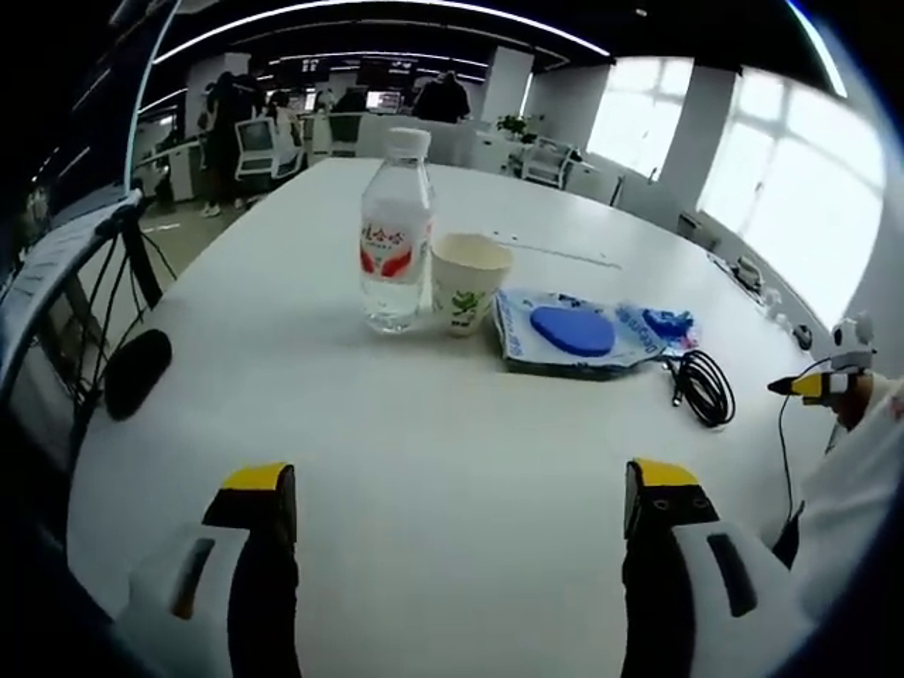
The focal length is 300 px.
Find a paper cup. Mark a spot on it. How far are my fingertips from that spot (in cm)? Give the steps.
Where the fingertips would meet: at (454, 452), depth ≈ 12.4 cm
Paper cup: at (468, 283), depth ≈ 24.0 cm
Ahead = object depth - fingertip depth = 24.0 - 12.4 = 11.6 cm
Right of the fingertips ≈ 0.9 cm
Down from the fingertips ≈ -9.4 cm
Straight-line distance = sqrt(ahead^2 + right^2 + down^2) = sqrt(11.6^2 + 0.9^2 + (-9.4)^2) = 15.0 cm
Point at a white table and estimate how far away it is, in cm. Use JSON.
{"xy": [284, 355], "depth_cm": 22.7}
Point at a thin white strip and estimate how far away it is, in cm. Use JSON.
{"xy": [558, 252], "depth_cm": 49.7}
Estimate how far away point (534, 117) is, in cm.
444.9
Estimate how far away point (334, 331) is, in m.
0.260
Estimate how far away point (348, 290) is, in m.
0.307
